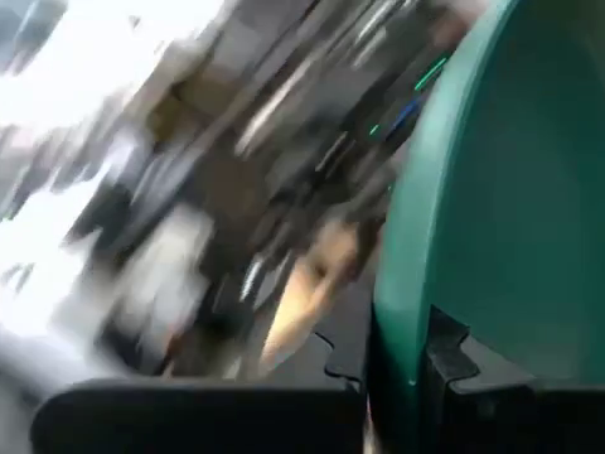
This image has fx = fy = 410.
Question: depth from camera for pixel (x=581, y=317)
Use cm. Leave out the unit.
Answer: 16.7

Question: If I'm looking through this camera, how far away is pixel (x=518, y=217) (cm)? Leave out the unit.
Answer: 14.5

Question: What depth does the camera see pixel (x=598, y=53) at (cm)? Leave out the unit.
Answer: 14.8

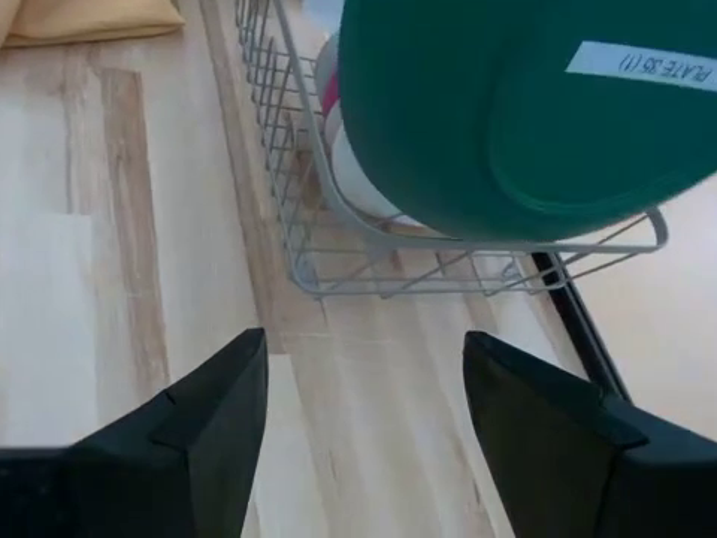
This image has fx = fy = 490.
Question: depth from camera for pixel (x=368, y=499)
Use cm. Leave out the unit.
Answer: 33.3

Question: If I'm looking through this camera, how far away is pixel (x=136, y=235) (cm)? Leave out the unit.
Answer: 35.4

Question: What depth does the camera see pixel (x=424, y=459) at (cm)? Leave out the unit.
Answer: 37.0

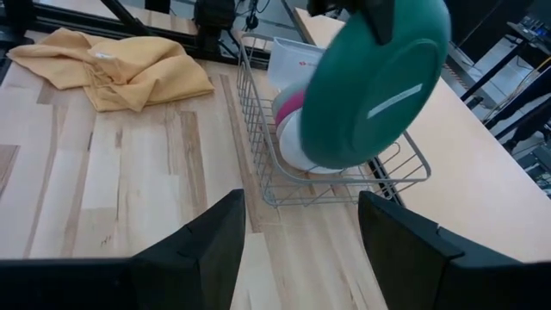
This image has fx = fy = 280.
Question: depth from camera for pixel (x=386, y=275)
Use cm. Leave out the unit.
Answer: 8.5

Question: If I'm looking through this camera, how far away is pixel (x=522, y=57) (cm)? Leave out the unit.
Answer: 230.0

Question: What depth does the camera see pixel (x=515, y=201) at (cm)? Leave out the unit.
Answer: 87.7

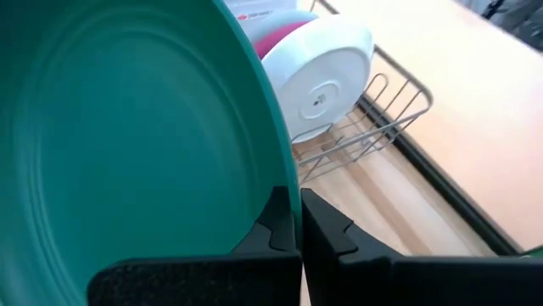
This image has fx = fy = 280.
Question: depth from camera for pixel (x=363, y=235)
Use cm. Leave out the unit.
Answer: 6.9

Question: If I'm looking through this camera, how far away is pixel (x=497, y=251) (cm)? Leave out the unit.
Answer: 43.0

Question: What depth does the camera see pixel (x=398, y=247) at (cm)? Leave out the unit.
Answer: 41.8

